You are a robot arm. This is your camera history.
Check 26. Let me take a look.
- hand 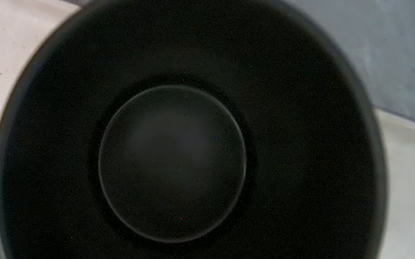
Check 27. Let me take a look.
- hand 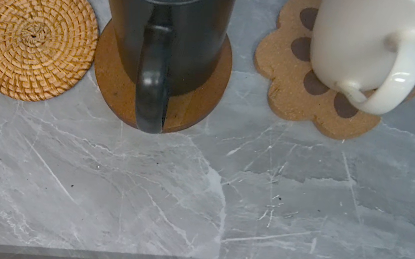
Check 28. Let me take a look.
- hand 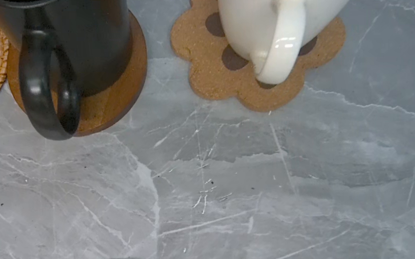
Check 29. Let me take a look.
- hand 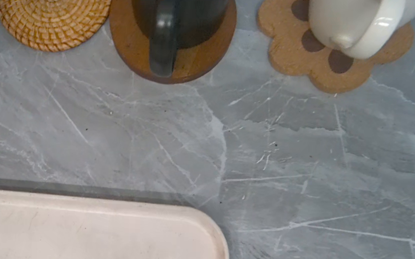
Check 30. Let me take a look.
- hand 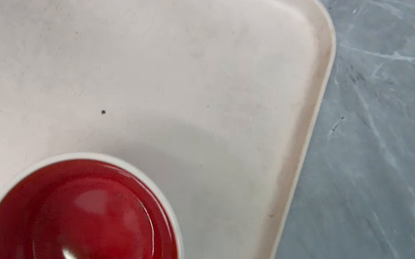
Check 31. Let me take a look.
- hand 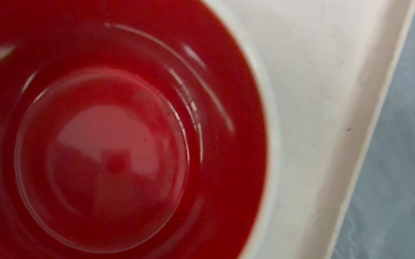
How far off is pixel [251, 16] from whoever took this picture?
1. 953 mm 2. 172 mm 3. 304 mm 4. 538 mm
2.
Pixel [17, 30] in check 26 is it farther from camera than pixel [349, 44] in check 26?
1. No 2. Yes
1.
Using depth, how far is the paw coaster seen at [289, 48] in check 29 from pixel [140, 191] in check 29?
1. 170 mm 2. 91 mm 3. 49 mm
1.
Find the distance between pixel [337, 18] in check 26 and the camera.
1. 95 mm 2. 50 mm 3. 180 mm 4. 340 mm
3.
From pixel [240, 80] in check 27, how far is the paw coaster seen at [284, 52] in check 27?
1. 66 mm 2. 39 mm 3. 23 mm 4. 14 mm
2.
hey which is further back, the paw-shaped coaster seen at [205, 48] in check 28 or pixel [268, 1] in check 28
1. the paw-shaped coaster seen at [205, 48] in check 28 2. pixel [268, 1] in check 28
1.
